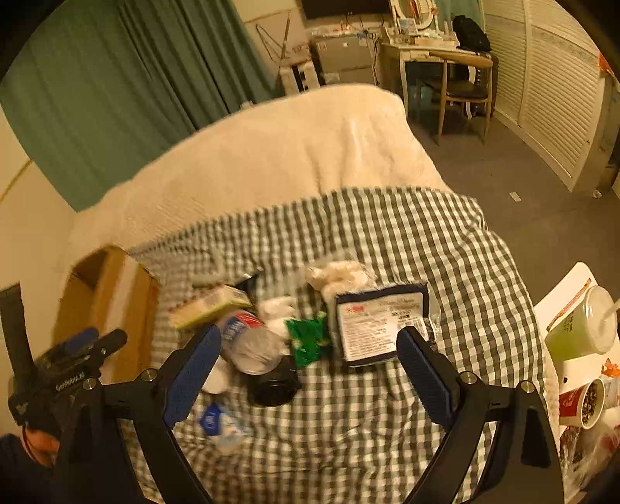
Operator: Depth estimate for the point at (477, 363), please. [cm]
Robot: I'd estimate 22.6 centimeters.
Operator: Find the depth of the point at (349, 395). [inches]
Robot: 10.3 inches.
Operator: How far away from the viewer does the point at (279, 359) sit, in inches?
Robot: The depth is 11.5 inches.
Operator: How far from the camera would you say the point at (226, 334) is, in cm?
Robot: The camera is 28.7 centimeters from the point at (226, 334).
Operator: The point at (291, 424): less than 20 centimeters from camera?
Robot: No
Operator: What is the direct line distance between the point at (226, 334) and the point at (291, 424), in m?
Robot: Best guess: 0.145 meters.
